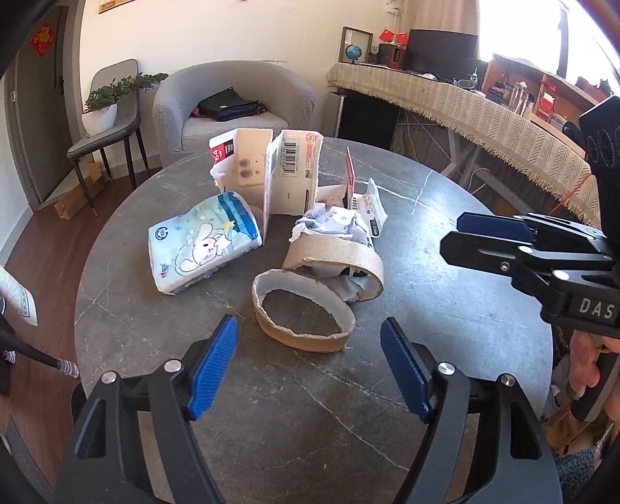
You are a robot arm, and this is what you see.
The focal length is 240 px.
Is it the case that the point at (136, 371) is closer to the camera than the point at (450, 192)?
yes
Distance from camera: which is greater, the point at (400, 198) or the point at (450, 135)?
the point at (450, 135)
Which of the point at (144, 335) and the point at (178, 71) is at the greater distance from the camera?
the point at (178, 71)
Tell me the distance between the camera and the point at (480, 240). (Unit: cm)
9.5 cm
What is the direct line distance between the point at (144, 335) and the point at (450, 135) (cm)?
123.0 cm
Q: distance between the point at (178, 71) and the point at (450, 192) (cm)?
138.0 cm
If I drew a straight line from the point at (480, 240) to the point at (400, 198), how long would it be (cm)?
16.8 cm
